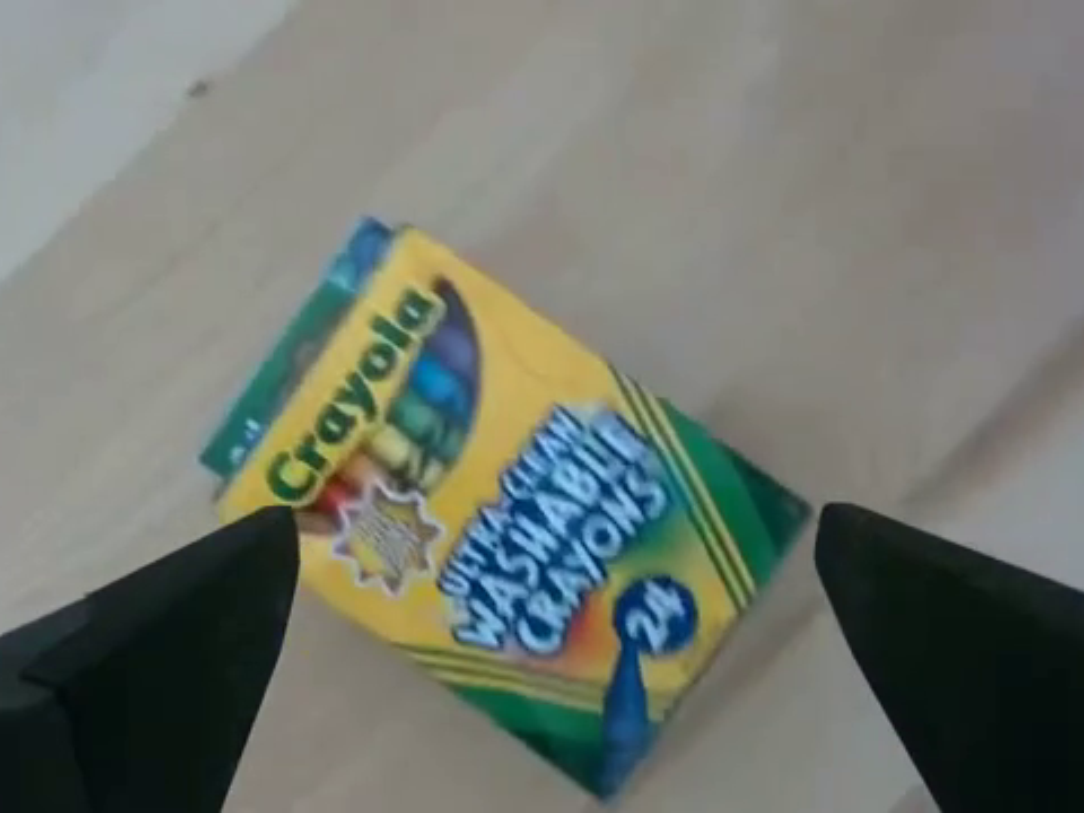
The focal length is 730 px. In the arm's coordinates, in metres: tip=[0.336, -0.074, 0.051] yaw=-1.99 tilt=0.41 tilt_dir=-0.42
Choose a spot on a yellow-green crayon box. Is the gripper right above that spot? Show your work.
Yellow-green crayon box: at (513, 543)
Where the gripper would land: (548, 519)
Error right in the picture ≈ -0.007 m
Error up in the picture ≈ -0.004 m
Picture right, in the arm's axes = (cos(yaw), sin(yaw)) = (cos(-1.99), sin(-1.99)) = (-0.407, -0.913)
Picture up, in the arm's axes = (-sin(yaw), cos(yaw)) = (0.913, -0.407)
Move = error right × picture right + error up × picture up = -0.007 × (-0.407, -0.913) + (-0.004) × (0.913, -0.407) = (-0.001, 0.008) m
Goal = tip + move = (0.336, -0.074) + (-0.001, 0.008) = (0.335, -0.066) m
Length of the move = √((-0.001)² + 0.008²) = 0.008 m
Lined up (within 0.02 m)? 0.008 < 0.02, so yes
